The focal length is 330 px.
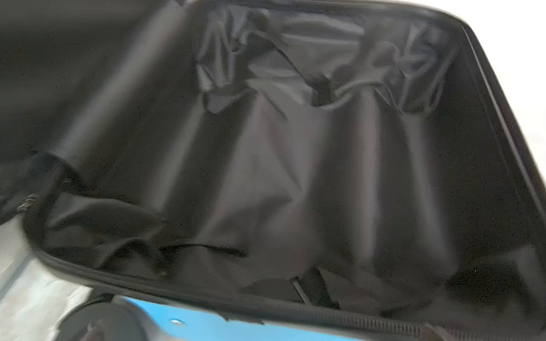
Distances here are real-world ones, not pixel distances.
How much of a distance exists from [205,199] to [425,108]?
272mm

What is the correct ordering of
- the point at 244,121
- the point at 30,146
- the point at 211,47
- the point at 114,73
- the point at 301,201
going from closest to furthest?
the point at 30,146 < the point at 114,73 < the point at 301,201 < the point at 244,121 < the point at 211,47

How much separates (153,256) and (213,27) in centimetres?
28.3

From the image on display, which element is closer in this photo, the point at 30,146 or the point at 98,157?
the point at 30,146

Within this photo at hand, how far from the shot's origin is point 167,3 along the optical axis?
344 millimetres

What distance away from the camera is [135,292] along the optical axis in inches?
6.94

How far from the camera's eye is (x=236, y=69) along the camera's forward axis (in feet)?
1.36

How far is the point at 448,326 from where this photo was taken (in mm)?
167

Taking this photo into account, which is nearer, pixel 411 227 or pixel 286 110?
pixel 411 227

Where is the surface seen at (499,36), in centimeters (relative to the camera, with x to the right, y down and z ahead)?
(28.2, -15.7, 40.9)

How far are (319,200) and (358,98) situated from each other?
13.4 cm

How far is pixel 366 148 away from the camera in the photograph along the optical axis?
1.159 feet

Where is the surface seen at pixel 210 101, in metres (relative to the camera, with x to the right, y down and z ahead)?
(-0.080, -0.080, 0.404)

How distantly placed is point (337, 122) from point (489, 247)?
0.19 m

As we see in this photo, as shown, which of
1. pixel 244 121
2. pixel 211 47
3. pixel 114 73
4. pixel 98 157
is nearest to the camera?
pixel 98 157

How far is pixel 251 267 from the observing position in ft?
0.92

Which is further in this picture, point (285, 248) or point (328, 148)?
point (328, 148)

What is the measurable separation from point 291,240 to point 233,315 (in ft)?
0.48

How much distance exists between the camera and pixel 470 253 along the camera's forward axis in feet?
0.84

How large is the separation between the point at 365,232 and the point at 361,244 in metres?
0.01

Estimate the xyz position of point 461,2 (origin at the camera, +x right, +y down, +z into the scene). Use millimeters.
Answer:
(226, -189, 391)

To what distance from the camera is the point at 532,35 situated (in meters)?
0.40

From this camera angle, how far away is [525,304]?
0.18 meters
